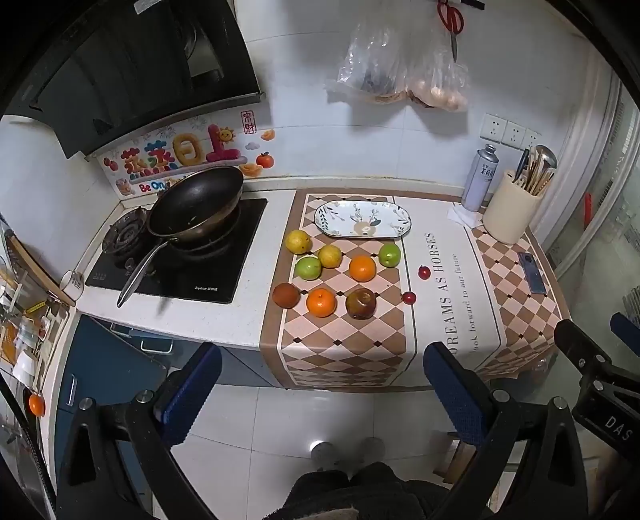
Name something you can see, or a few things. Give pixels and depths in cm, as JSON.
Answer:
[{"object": "checkered cloth", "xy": [344, 352], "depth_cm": 48.5}, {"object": "wok", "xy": [196, 206], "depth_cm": 69.9}, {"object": "empty oval patterned plate", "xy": [362, 219], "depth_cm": 70.6}]

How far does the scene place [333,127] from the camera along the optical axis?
2.122 ft

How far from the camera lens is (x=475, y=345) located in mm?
460

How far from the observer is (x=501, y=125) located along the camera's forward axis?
0.520 metres

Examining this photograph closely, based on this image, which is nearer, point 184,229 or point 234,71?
point 234,71

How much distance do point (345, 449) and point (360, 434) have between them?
10.4 centimetres

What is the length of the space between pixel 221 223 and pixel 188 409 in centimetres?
59.2

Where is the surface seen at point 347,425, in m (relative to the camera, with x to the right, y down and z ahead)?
(0.122, 0.738, 1.009)

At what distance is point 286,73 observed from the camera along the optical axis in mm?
506

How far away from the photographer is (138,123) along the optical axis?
512 mm

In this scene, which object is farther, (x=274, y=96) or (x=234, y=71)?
(x=274, y=96)

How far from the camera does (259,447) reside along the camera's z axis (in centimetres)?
94.4

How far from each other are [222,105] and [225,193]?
27.3 cm

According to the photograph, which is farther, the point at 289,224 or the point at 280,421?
the point at 280,421

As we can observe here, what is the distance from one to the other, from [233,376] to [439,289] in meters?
0.790

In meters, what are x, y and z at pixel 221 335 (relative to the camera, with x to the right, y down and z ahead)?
(-0.229, 0.145, 0.515)

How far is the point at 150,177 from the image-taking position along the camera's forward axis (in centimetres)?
79.0

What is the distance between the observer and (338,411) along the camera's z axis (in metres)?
1.055
